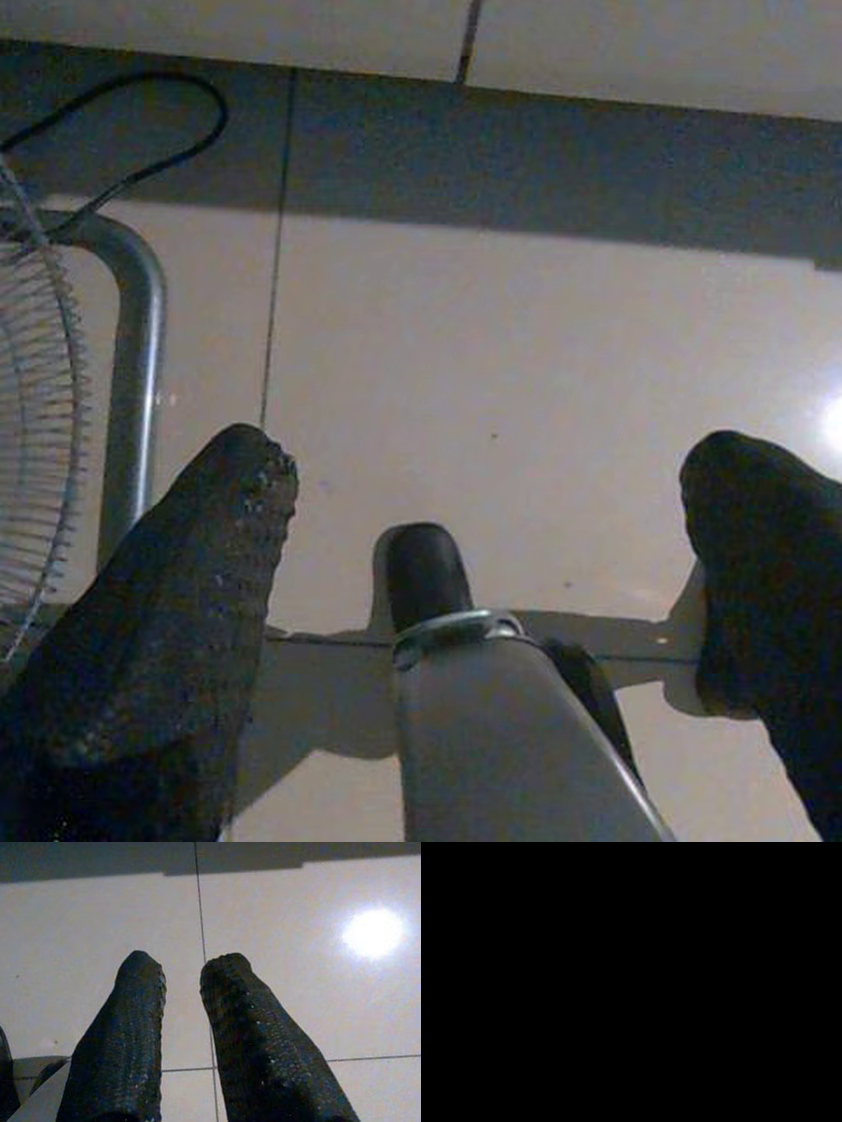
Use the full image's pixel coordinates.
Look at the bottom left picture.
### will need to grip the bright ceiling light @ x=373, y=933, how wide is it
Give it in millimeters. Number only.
97

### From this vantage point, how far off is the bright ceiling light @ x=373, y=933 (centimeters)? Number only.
66.7

